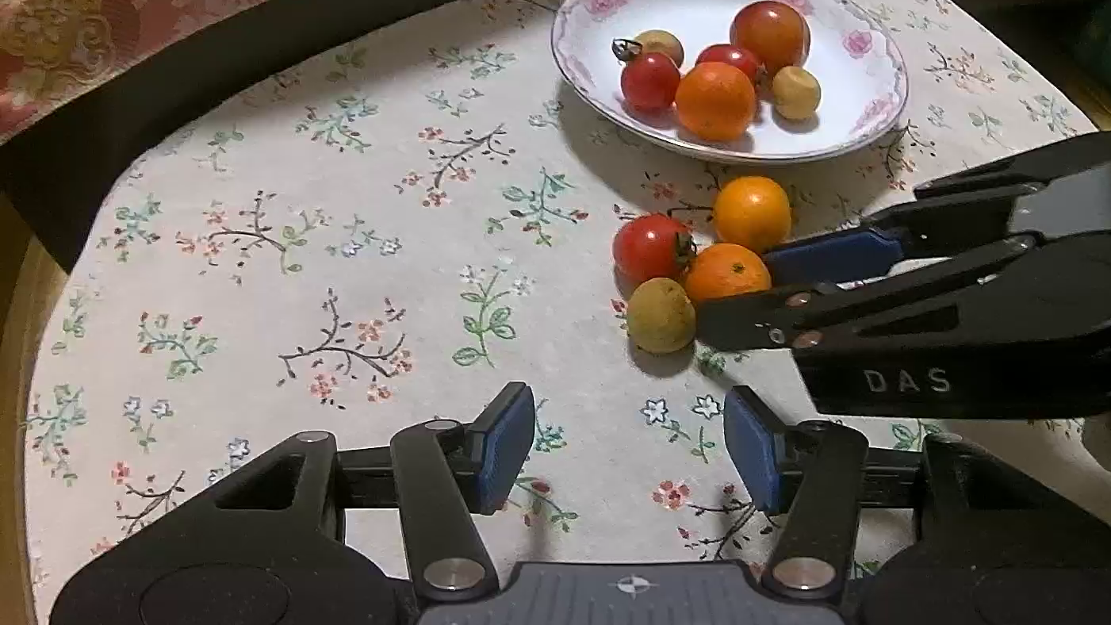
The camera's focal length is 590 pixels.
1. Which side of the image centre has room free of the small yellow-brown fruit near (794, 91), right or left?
Left.
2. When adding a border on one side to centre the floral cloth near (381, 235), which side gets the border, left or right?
Left.
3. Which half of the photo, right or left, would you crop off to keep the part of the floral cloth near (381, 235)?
Right.
